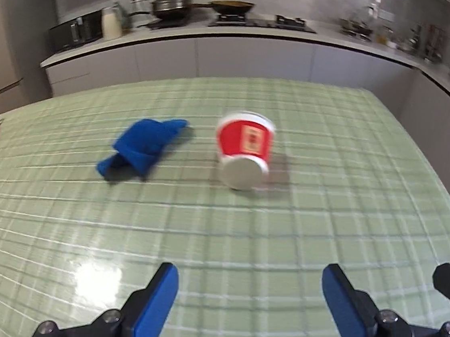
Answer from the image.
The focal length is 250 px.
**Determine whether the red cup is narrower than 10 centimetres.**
Yes.

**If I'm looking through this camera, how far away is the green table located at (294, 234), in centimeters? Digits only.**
25.2

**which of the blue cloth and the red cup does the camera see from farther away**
blue cloth

